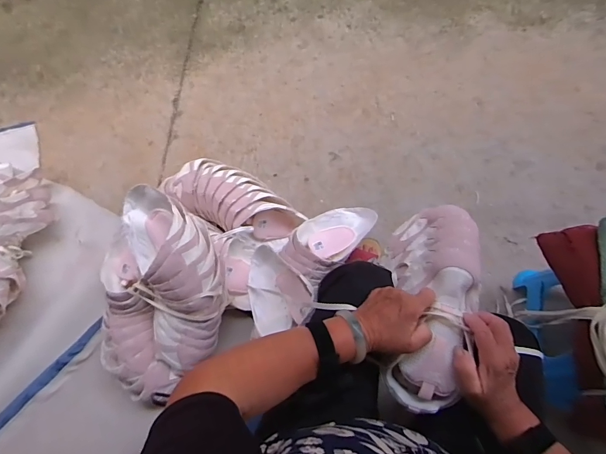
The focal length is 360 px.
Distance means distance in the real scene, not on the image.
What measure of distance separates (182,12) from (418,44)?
909mm

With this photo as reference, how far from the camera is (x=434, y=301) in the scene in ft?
1.558

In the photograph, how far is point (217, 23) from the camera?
4.518 feet

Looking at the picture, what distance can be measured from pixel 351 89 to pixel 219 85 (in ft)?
1.505

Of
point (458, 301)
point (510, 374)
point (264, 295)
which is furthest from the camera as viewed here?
point (264, 295)

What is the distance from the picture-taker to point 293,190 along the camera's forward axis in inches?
42.69

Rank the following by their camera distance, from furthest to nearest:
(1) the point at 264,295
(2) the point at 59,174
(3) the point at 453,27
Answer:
(3) the point at 453,27, (2) the point at 59,174, (1) the point at 264,295

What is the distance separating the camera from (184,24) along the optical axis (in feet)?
4.523

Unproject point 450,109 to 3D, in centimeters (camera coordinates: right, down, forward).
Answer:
(48.0, -38.1, 118.2)

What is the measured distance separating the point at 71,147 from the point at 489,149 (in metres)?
1.304

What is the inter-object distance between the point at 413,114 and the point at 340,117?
0.246 m

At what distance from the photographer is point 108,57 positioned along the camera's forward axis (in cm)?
134.8

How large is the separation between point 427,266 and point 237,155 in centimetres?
77.9

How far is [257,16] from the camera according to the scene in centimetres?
138.3

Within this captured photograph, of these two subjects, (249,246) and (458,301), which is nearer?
(458,301)

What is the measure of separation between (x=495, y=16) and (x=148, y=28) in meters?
1.277

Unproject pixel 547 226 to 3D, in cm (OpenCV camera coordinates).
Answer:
(66.6, -0.1, 99.2)

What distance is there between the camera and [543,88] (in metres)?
1.199

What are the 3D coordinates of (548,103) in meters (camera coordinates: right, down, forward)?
(0.802, -0.403, 1.188)

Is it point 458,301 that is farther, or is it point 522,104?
point 522,104

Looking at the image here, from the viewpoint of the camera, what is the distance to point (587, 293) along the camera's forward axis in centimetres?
63.1

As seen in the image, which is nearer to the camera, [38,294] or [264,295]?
[264,295]

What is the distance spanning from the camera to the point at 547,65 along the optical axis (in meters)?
1.197
